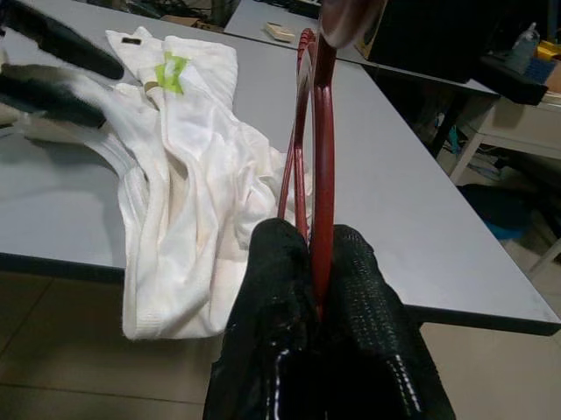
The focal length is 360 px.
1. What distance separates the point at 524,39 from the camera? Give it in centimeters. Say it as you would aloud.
Ninety-one centimetres
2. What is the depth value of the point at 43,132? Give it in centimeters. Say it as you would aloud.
Twenty-nine centimetres
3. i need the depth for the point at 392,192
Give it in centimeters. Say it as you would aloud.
Thirty-seven centimetres
